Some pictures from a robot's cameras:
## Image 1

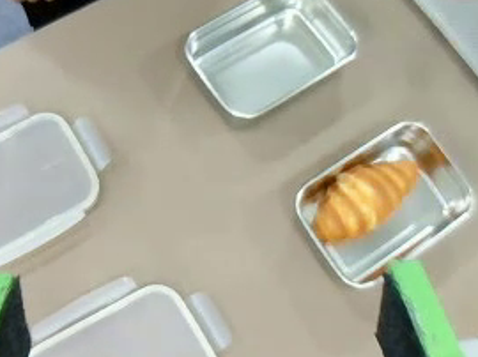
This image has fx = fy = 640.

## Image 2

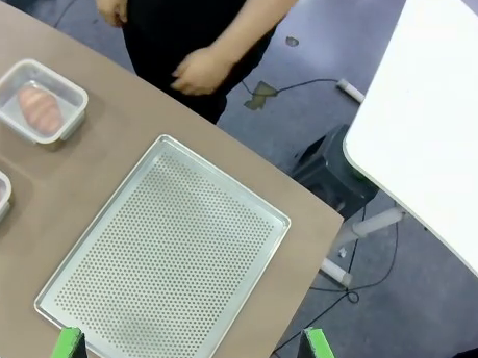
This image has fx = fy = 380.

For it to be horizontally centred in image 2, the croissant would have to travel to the right.
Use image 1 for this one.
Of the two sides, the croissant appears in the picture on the right.
